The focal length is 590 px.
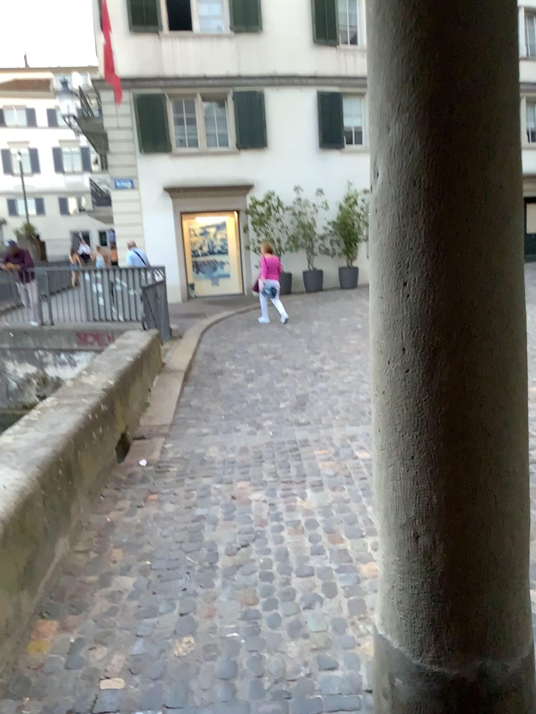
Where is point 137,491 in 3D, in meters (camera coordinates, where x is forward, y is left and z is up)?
(3.92, 0.86, -0.94)

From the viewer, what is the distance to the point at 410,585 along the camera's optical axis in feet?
4.85

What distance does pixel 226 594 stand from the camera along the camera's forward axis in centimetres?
261

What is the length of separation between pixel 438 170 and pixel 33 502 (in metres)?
2.23

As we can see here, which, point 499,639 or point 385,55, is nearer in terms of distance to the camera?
point 385,55

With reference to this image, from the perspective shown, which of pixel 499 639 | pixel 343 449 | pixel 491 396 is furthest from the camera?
pixel 343 449

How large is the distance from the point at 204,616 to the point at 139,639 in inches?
10.6

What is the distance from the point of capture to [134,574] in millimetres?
2855

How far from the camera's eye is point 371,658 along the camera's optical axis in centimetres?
176

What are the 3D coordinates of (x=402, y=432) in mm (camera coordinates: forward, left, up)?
(1428, -327, -201)

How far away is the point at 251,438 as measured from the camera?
4719 mm

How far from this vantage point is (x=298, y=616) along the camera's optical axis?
2.40 metres

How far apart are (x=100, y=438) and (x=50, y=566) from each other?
1436 millimetres

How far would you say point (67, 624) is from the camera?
2.48m

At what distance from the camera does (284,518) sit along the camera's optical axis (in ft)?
10.9

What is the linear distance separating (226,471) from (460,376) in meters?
3.00

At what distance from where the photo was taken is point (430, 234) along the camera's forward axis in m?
1.31

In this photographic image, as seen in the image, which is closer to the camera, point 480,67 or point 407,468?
point 480,67

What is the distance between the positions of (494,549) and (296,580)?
4.74 feet

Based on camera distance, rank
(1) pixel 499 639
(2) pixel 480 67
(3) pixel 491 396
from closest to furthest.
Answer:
(2) pixel 480 67, (3) pixel 491 396, (1) pixel 499 639

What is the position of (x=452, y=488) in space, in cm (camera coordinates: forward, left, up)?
(138, -43, -32)

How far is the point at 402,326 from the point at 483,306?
0.60ft
